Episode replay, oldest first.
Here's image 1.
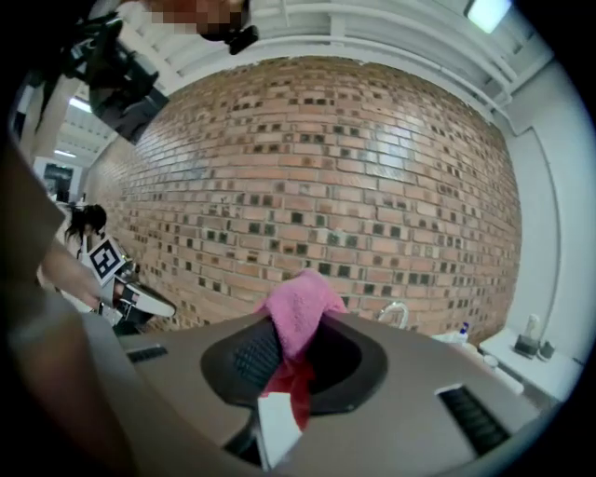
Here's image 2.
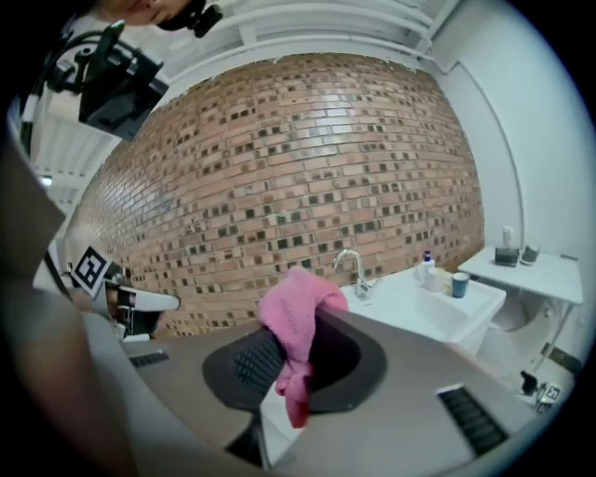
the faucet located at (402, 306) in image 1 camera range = 0.41 m
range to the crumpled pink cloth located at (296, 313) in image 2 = 0.08 m
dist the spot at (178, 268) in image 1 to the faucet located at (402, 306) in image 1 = 1.08 m
